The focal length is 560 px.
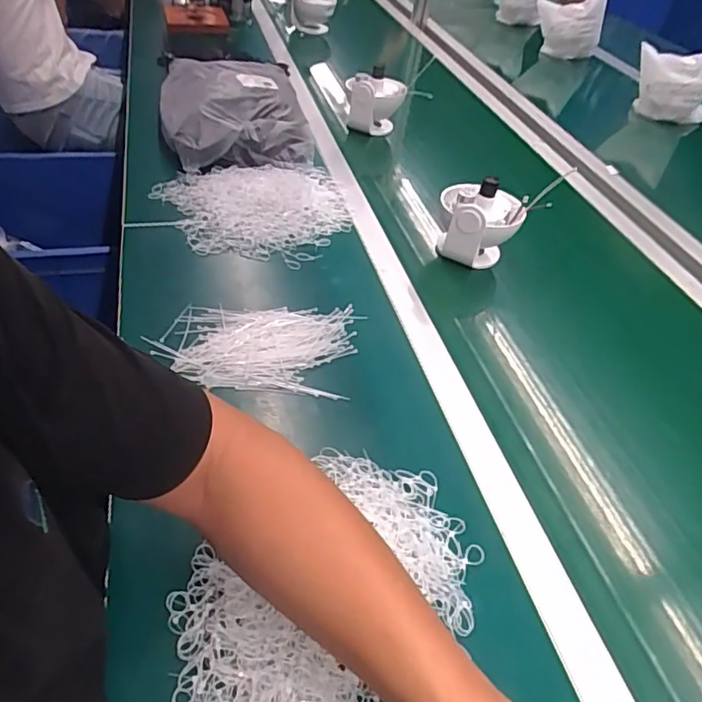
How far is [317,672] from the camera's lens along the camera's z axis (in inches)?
15.06

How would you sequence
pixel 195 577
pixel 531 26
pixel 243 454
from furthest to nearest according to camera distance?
pixel 531 26, pixel 195 577, pixel 243 454

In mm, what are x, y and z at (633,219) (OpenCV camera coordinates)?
(480, -223, 1028)

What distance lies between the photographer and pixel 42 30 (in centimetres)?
123.4

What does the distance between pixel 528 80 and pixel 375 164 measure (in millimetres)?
961

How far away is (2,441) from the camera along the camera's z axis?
0.788 ft

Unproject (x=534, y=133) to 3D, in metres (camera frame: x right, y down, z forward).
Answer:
(0.376, -0.450, 1.237)

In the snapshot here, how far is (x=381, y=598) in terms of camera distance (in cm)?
31.2

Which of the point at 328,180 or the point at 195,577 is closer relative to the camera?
the point at 195,577

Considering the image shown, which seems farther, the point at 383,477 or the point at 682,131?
the point at 682,131

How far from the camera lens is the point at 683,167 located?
4.593ft

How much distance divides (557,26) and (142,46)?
1.121 metres

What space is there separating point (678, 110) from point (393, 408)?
1183 millimetres

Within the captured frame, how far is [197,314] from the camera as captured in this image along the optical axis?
66.5 centimetres

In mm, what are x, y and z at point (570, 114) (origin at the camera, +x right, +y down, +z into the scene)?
(691, -748, 1903)

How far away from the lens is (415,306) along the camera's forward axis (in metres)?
0.849

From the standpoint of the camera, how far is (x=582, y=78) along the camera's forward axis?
173.1cm

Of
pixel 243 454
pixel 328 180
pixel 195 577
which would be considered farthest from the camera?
pixel 328 180

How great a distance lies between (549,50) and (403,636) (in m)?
1.828

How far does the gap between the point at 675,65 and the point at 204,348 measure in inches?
49.02

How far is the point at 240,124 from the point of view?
0.915m

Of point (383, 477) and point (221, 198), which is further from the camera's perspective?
point (221, 198)

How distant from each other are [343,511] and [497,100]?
128.6 cm
